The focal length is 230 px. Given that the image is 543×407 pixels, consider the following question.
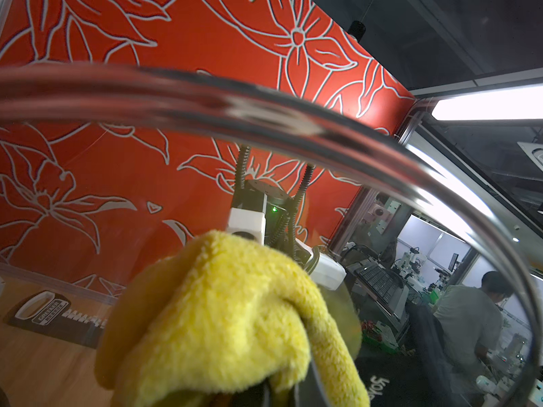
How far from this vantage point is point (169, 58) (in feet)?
1.895

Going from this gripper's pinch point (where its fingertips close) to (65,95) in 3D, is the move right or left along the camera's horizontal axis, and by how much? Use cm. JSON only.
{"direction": "left", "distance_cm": 6.5}

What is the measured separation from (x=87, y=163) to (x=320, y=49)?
27.25 inches

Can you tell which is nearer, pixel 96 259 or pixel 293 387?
pixel 293 387

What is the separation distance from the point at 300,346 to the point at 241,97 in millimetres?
69

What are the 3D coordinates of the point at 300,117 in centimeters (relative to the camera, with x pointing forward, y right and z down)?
(6.7, 0.9, -2.4)

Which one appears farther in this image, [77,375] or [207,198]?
[207,198]

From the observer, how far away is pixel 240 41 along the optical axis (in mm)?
589

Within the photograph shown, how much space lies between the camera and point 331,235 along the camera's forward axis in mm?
818

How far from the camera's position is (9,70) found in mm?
73

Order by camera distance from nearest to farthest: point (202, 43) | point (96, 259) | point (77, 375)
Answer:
point (77, 375) → point (202, 43) → point (96, 259)

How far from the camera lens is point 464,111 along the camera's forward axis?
1.777ft

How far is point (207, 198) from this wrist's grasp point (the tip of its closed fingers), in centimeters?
63.5

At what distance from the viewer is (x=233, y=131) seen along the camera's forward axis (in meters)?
0.068

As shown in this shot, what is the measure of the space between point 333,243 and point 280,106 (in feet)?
2.575

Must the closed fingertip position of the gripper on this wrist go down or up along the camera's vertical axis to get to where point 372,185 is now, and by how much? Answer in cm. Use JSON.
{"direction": "up", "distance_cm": 5.4}

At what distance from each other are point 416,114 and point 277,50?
1.526 ft

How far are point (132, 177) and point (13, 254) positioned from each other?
14.82 inches

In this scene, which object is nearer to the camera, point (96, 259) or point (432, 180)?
point (432, 180)

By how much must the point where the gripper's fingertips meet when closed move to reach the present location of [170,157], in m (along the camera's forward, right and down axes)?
(0.550, -0.285, -0.170)

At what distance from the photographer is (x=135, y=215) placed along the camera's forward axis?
67.8 cm

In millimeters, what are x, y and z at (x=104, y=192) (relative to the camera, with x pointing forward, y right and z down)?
(645, -458, -29)

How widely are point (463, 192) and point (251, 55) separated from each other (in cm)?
64.8

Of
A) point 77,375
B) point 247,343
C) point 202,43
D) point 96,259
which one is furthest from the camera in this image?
point 96,259

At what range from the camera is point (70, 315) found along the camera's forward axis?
56.0 cm

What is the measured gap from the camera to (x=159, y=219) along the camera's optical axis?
2.272 ft

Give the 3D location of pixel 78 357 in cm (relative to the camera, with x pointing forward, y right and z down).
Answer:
(50.7, -40.8, 30.5)
